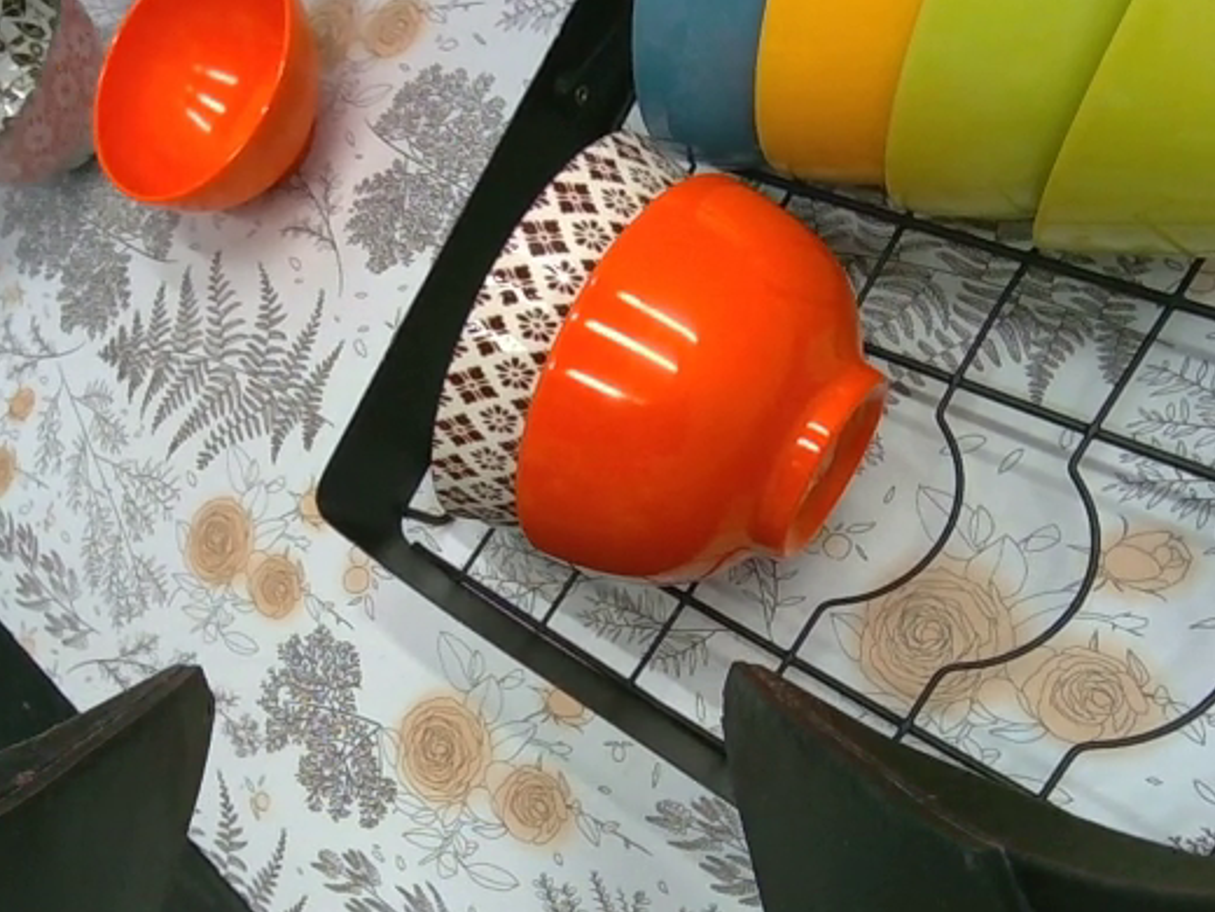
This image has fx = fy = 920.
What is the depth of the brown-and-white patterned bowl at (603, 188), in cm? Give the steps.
Physical size ≈ 10.6 cm
Opposite edges: (445, 511), (629, 135)
Apparent size = sqrt((629 - 445)^2 + (511 - 135)^2) = 419 px
Depth = focal length * physical size / apparent size = 920 * 10.6 / 419 = 23.3 cm
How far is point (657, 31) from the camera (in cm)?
22.7
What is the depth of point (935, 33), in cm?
19.1
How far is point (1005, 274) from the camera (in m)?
0.269
